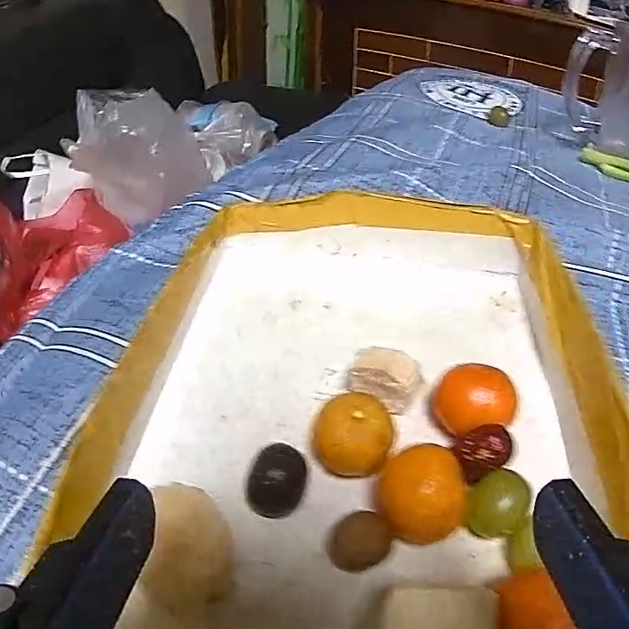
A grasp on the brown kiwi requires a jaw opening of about 0.9 inches.
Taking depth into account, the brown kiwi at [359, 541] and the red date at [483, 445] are 2.4 inches apart.
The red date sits 7.8 inches from the camera.
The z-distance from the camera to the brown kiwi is 6.8 inches.
